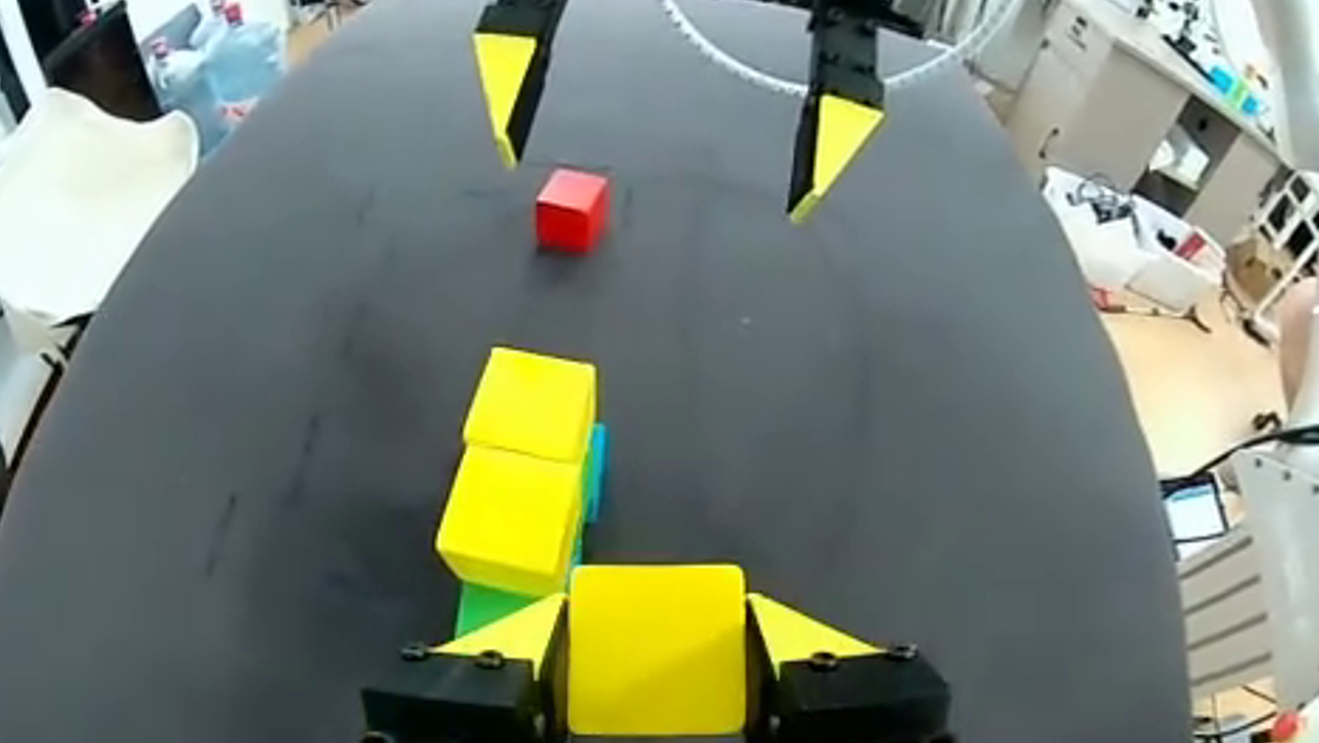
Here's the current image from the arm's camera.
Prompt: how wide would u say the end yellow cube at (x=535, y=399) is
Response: 3 cm

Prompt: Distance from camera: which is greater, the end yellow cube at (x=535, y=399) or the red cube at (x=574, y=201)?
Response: The red cube

